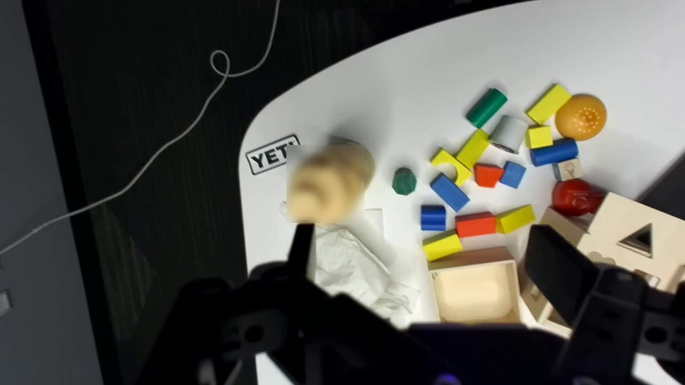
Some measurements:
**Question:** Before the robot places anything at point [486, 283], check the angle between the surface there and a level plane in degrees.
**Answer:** ~1 degree.

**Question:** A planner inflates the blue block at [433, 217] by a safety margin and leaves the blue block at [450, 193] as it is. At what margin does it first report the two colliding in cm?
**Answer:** ~1.1 centimeters.

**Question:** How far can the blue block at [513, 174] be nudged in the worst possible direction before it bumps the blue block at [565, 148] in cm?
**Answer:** ~1.3 centimeters.

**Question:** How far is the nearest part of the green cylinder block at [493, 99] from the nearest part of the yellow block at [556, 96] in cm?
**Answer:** ~3.8 centimeters.

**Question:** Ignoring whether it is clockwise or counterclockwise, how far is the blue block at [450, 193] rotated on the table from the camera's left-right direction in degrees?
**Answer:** ~44 degrees.

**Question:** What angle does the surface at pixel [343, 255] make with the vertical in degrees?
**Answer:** ~71 degrees.

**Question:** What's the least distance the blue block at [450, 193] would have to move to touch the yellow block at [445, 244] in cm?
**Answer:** ~3.4 centimeters.

